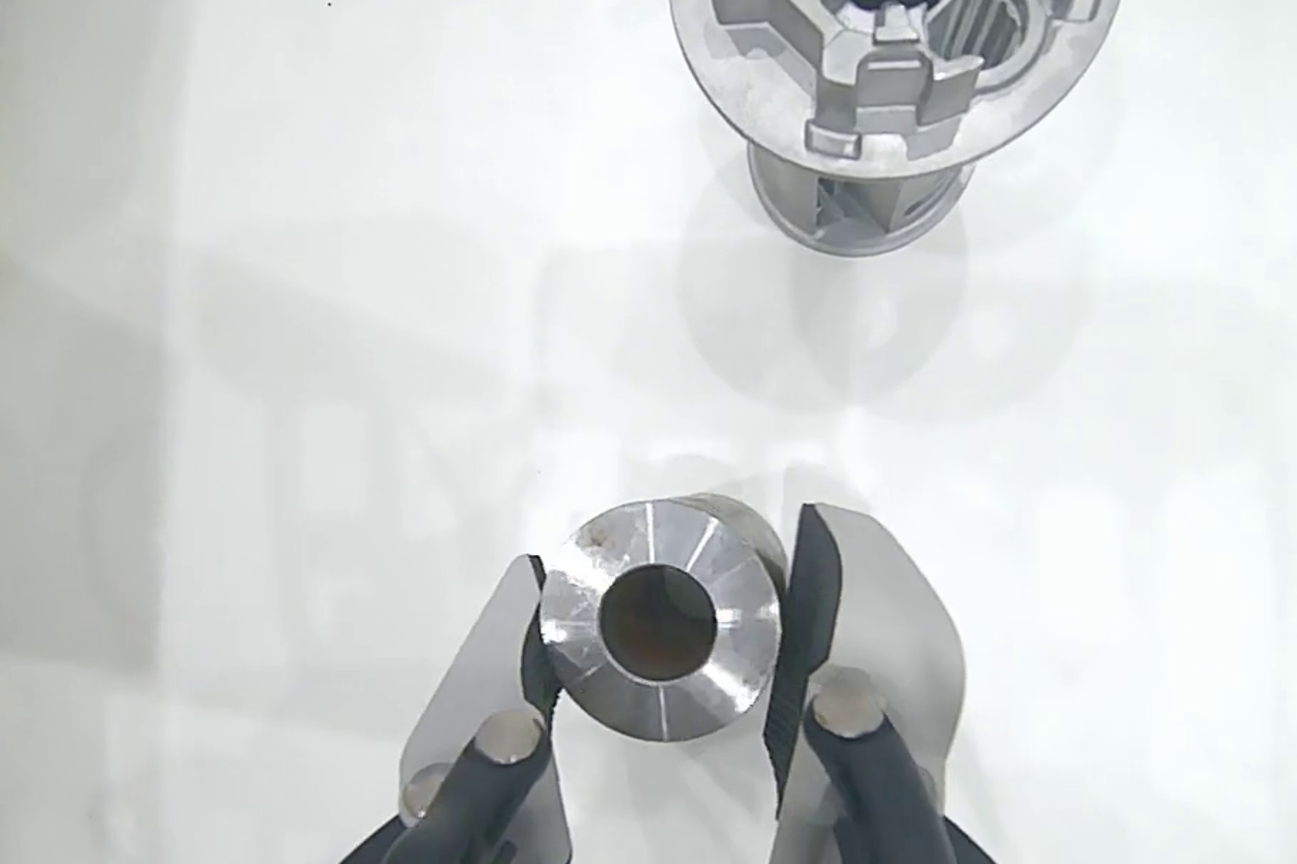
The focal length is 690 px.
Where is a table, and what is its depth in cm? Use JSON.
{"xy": [305, 207], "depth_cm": 15.7}
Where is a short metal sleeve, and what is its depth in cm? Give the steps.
Position in the image: (661, 629)
Opposite edges: (653, 500), (670, 740)
Apparent size = √((670 - 653)² + (740 - 500)²) = 241 px
True size ≈ 3.7 cm
Depth = focal length · true size / apparent size = 690 · 3.7 / 241 = 10.6 cm
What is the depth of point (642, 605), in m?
0.111
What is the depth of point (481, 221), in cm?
15.2
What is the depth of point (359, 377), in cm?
16.1
